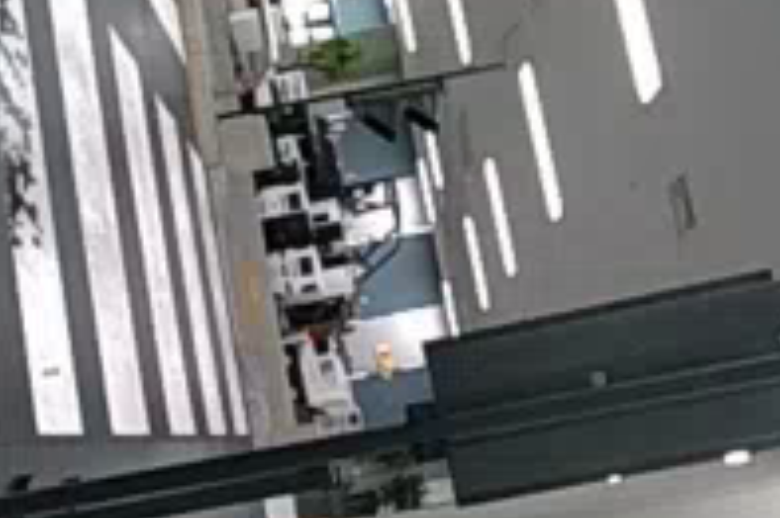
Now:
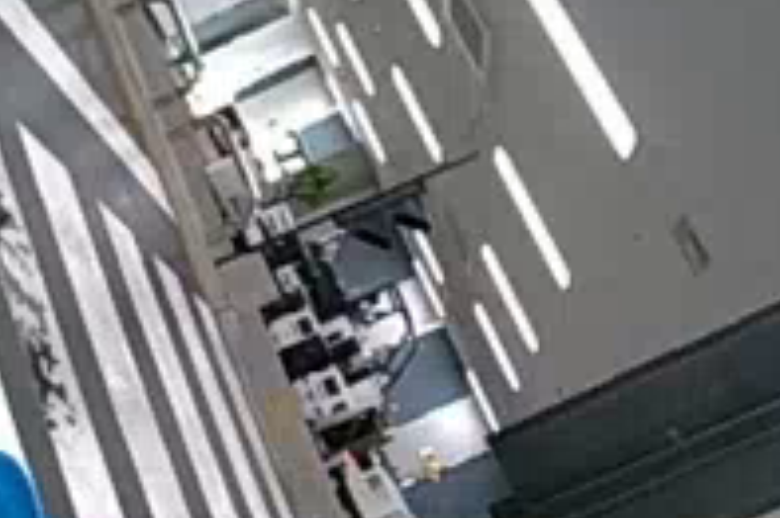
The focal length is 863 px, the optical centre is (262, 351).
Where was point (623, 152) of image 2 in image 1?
[645, 94]
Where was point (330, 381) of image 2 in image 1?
[306, 261]
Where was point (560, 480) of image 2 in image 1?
[480, 397]
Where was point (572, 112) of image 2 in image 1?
[606, 43]
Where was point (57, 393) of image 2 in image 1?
[28, 212]
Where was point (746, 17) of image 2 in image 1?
out of view
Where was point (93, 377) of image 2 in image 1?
[67, 205]
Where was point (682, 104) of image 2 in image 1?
[714, 60]
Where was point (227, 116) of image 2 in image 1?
out of view
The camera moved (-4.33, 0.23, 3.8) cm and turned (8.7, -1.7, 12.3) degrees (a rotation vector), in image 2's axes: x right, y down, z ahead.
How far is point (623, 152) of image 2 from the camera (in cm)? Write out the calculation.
In image 1: (645, 94)
Lens distortion: small
Corrected for the turn = (645, 94) rotated by (-8.7, 1.7, -12.3) degrees = (612, 153)
Disparity in x = 612 − 623 = -11 px
Pixels from centre = 612 − 262 = 350 px
Depth = (focal length × move right − pixels from centre × move ahead) ÷ disparity = (863 × (-4.33) − 350 × 3.8) ÷ (-11) = (-3736.79 − 1330) ÷ (-11) = -5066.79 ÷ (-11) = 460.6 cm
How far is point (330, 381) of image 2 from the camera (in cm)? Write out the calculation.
In image 1: (306, 261)
Lens distortion: small
Corrected for the turn = (306, 261) rotated by (-8.7, 1.7, -12.3) degrees = (325, 381)
Disparity in x = 325 − 330 = -5 px, too small to triangulate
Depth by eye ≈ 966.4 cm
